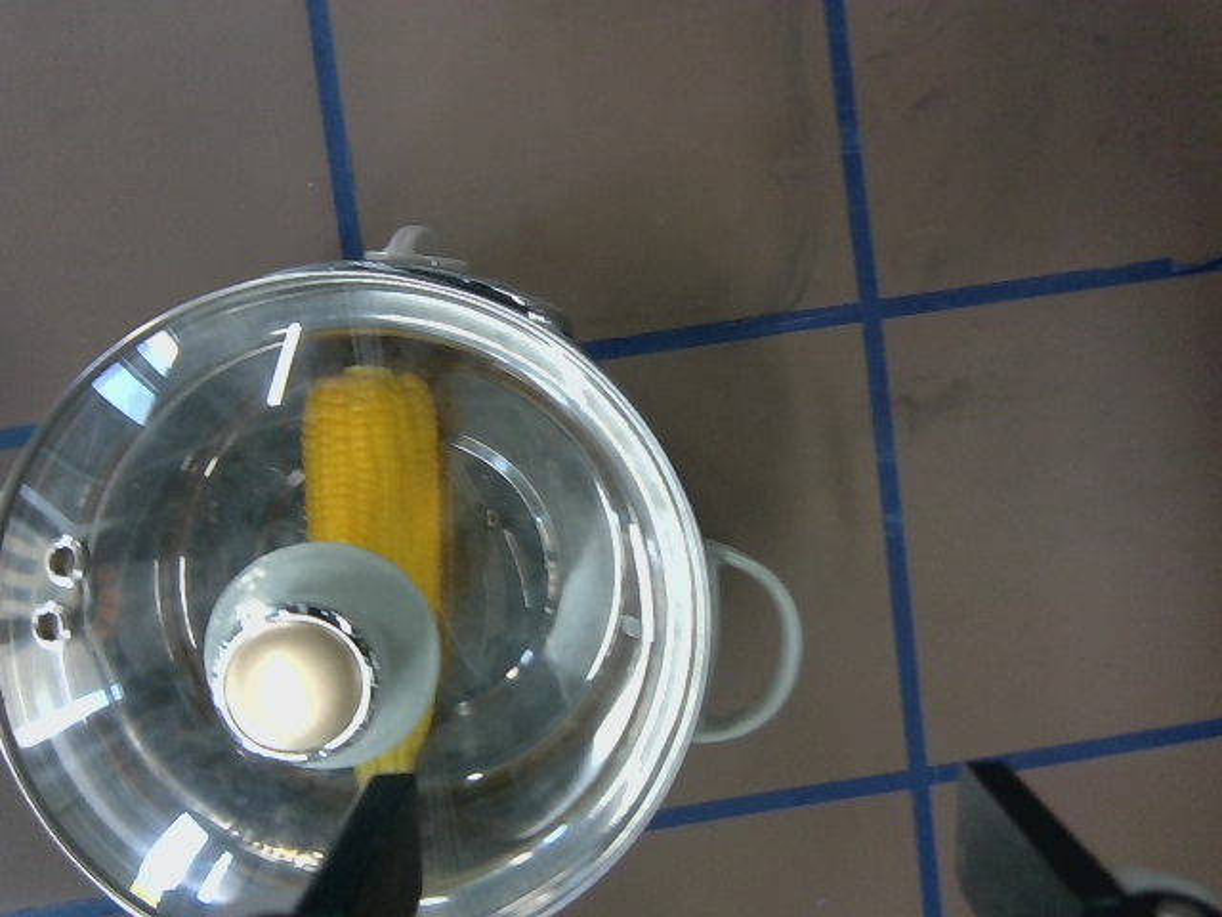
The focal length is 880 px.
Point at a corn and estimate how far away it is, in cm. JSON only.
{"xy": [371, 453], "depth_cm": 31.7}
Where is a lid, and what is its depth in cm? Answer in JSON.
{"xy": [193, 459], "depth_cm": 31.0}
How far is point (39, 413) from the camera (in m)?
0.406
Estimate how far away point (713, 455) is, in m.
0.420
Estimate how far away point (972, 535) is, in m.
0.428
